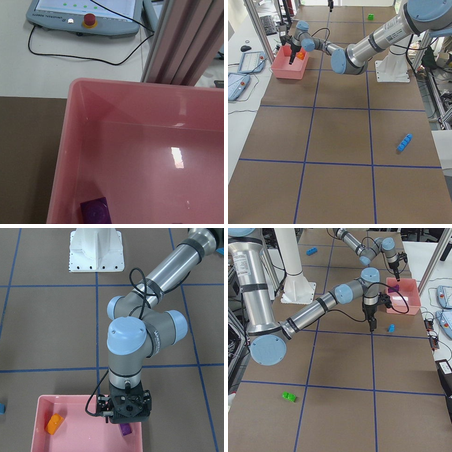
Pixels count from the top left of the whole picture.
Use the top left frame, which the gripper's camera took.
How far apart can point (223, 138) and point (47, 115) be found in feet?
0.902

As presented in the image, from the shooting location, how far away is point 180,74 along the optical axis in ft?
0.848

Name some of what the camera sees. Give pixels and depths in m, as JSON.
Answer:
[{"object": "aluminium post", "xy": [192, 42], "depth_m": 0.214}]

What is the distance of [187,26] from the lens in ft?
0.639

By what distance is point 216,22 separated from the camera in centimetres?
19.4

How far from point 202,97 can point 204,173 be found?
0.116m

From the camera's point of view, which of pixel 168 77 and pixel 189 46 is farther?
pixel 168 77

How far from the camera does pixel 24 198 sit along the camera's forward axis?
28.7 centimetres

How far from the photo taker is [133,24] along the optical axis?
0.562m

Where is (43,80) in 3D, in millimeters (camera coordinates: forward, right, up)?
(507, -163, 74)

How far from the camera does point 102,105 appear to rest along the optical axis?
0.297m

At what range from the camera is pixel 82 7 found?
0.584 m

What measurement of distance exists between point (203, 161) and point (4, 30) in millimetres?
575

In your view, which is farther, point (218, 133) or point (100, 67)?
point (100, 67)

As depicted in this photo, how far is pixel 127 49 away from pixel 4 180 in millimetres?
419

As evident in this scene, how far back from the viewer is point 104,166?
310 mm

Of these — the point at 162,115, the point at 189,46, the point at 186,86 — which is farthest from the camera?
the point at 162,115

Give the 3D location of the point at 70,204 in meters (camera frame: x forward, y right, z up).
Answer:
(0.266, -0.051, -0.115)
